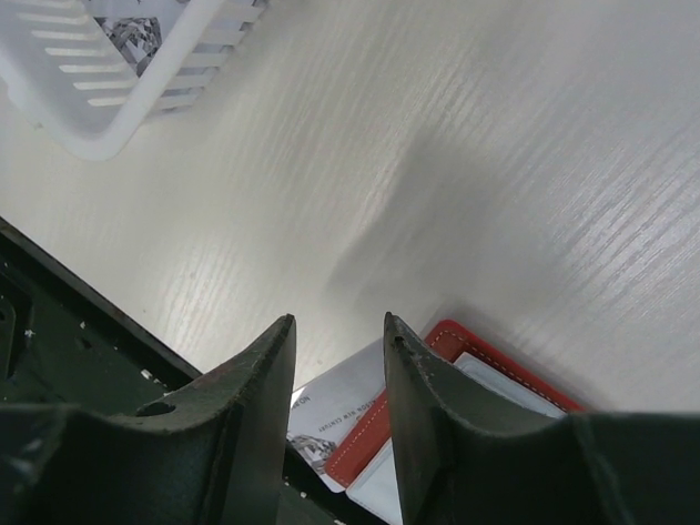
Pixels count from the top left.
I want to know how far the spot at pixel (x=31, y=48) is from the camera. I need it in centimetres. 14.3cm
Find the depth of the spot at pixel (x=656, y=384). I need it in centimetres. 13.9cm
What's the z-distance of the spot at pixel (x=327, y=508) from the camera in centimetres? 21.5cm
Can you tell if the spot at pixel (x=32, y=69) is more than 6cm away from the camera? yes
